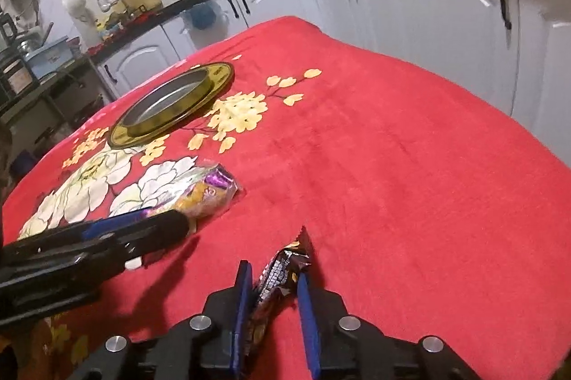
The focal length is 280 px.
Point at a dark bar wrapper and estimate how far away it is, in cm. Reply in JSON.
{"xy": [280, 277], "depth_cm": 11.7}
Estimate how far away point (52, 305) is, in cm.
8.0
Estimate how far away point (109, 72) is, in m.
1.224
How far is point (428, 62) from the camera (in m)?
0.723
